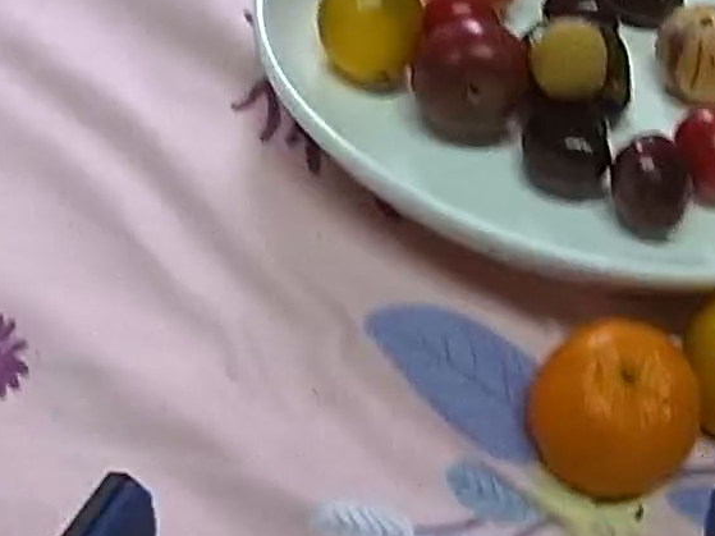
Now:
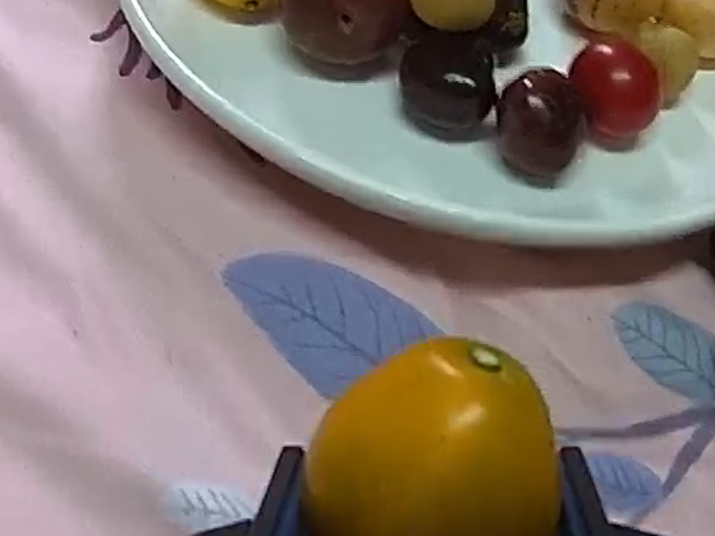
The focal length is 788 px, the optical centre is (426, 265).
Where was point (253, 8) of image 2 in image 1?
[385, 82]
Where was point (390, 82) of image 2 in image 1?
[513, 148]
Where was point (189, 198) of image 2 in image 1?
[333, 254]
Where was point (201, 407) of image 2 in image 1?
[349, 438]
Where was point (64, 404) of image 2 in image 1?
[220, 434]
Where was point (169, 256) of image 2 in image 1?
[316, 304]
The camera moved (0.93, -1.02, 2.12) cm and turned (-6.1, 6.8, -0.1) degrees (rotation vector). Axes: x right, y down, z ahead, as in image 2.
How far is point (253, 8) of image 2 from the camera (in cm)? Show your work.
Same point in image 1: (385, 82)
Lens distortion: too large to triangulate
Depth by eye ≈ 24.1 cm
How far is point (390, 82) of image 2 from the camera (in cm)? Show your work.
Same point in image 1: (513, 148)
Lens distortion: small
With the camera's turn undone = (513, 148) rotated by (6.1, -6.8, 0.1) degrees = (420, 62)
Parallax in x = 420 − 390 = 30 px
Pixels from centre = 420 − 426 = -6 px
Depth = (focal length × move right − pixels from centre × move ahead) / parallax = (788 × 0.93 − (-6) × 2.12) / 30 = (732.84 − (-12.72)) / 30 = 745.56 / 30 = 24.9 cm
